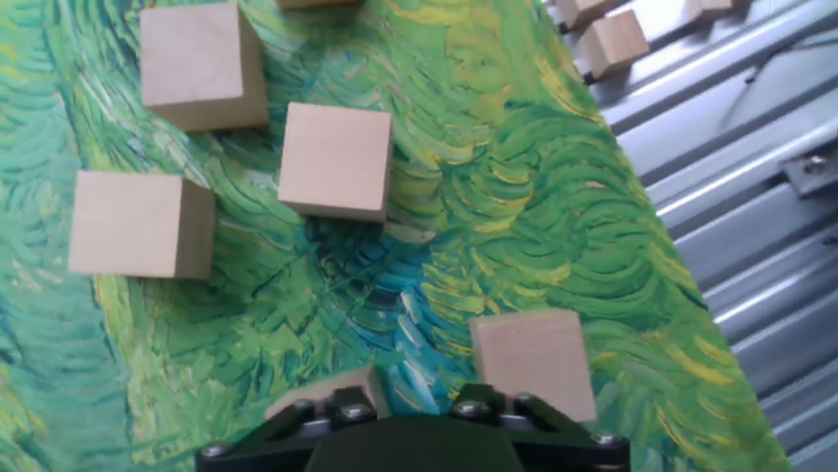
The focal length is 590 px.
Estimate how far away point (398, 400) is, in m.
0.38
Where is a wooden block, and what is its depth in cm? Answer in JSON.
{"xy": [530, 358], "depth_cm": 32.8}
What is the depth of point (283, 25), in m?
0.41
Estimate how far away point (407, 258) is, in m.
0.39
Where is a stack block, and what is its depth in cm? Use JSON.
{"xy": [616, 45], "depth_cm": 38.4}
